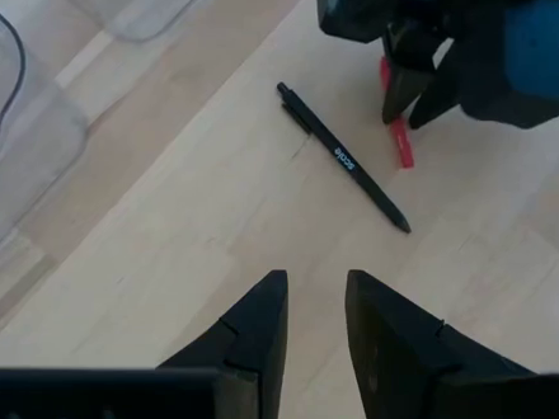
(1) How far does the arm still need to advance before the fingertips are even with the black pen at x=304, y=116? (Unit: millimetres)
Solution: About 217mm along the axis.
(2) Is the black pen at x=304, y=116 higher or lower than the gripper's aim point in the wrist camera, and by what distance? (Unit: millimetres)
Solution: Shift 25mm up to line up.
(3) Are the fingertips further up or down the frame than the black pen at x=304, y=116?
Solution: The fingertips are further down in the frame.
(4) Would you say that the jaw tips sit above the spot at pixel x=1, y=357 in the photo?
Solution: Yes.
